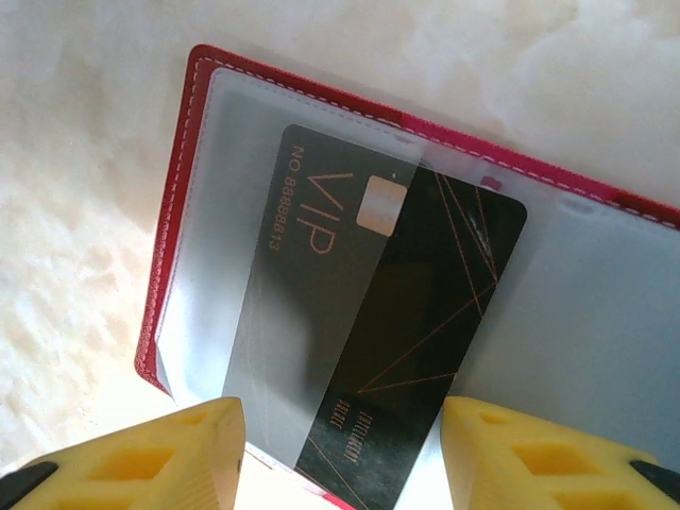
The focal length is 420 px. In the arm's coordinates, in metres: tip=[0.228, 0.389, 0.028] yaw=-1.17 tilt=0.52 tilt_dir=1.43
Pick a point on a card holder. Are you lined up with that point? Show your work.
Card holder: pixel (575, 345)
Spot straight below the gripper: (360, 396)
Gap right in the image ≈ 0.045 m
Gap up in the image ≈ 0.019 m
Image right, in the arm's axes = (cos(yaw), sin(yaw)) = (cos(-1.17), sin(-1.17)) = (0.390, -0.921)
Image up, in the arm's axes = (-sin(yaw), cos(yaw)) = (0.921, 0.390)
Move = gap right × image right + gap up × image up = 0.045 × (0.390, -0.921) + 0.019 × (0.921, 0.390) = (0.035, -0.034) m
Goal = tip + move = (0.228, 0.389) + (0.035, -0.034) = (0.263, 0.355) m
Length of the move = √(0.035² + (-0.034)²) = 0.049 m
Lined up (within 0.02 m)? 0.049 ≥ 0.02, so no
